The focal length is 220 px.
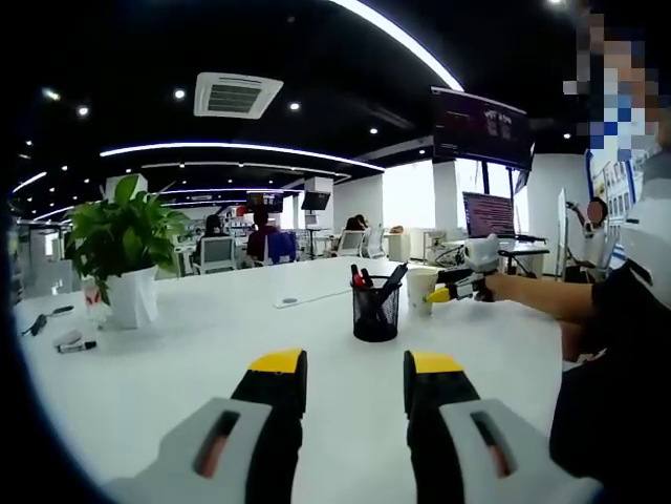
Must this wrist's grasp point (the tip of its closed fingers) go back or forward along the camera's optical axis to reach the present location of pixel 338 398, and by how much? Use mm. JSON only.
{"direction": "forward", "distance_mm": 96}

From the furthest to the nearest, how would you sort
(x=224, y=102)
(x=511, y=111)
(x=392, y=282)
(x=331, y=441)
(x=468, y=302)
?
(x=224, y=102), (x=511, y=111), (x=468, y=302), (x=392, y=282), (x=331, y=441)

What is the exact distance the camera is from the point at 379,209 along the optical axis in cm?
541.3

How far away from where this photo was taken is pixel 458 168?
13.920ft

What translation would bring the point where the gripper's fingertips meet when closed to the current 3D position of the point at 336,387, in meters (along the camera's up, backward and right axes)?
(-0.115, -0.116, -0.015)

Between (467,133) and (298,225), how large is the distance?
4.76 meters

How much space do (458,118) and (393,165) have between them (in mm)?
4807

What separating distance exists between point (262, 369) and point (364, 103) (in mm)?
3596

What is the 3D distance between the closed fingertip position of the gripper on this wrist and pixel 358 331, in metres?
0.26

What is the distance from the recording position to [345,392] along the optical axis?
0.23 meters

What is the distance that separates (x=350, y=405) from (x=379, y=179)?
5.61 metres

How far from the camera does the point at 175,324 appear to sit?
0.36m

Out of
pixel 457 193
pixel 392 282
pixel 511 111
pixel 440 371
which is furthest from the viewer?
pixel 457 193

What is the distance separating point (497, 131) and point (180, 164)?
579.0 centimetres

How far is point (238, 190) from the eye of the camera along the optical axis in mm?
5519

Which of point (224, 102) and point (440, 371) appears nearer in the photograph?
point (440, 371)

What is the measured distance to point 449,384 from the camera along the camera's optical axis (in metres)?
0.07

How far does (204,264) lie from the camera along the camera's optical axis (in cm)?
223.0

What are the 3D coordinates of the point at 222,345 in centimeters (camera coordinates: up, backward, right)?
(-15.8, -31.6, -22.3)

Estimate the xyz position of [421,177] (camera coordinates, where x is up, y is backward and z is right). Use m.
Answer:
(1.840, -4.854, 1.708)

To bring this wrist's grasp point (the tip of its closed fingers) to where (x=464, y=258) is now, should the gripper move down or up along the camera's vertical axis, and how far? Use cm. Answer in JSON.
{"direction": "up", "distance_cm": 4.2}

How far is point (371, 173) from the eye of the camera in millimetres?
5479

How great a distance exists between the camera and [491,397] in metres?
0.18

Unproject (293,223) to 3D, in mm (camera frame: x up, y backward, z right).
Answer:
(792, -5286, -1410)

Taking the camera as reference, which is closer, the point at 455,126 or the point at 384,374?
the point at 384,374

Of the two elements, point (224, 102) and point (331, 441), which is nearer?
point (331, 441)

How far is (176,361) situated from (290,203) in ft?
17.78
